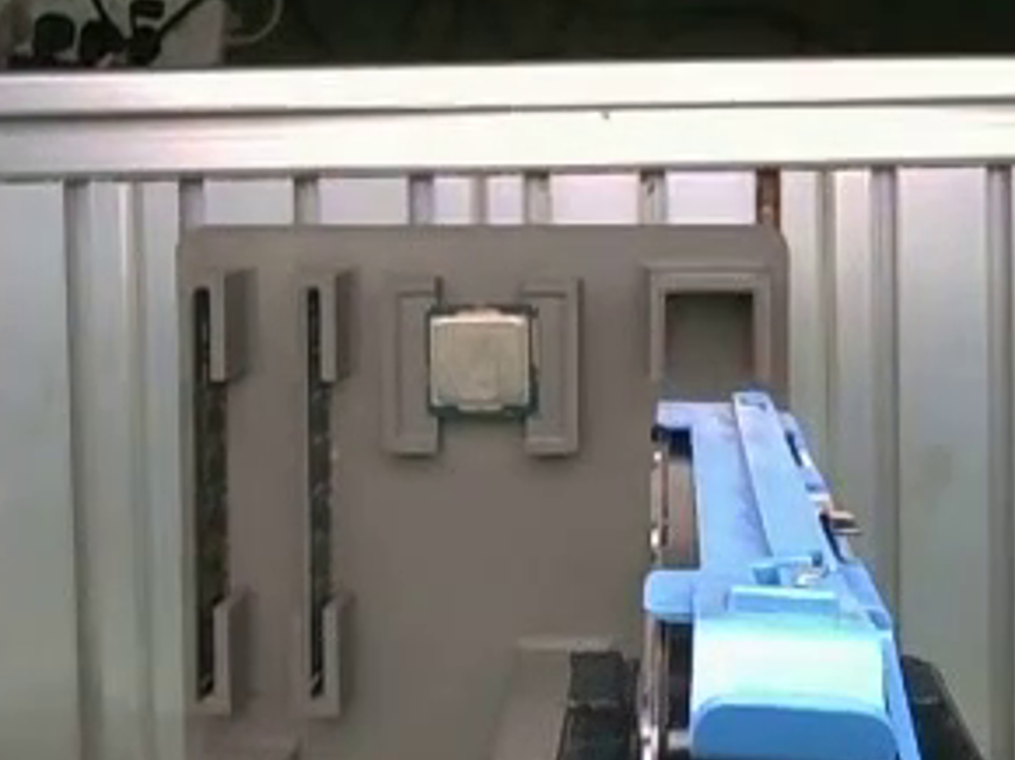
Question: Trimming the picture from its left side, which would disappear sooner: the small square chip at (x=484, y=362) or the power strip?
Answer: the power strip

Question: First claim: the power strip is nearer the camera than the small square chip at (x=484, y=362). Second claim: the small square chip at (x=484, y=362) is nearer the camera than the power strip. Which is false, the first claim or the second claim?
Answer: the first claim

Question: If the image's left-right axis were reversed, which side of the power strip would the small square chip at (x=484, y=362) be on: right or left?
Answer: left

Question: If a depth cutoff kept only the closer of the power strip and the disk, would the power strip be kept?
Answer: no

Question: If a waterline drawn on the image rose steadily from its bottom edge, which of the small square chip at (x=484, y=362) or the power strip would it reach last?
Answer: the power strip

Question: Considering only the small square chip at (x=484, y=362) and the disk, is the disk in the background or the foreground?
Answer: the foreground

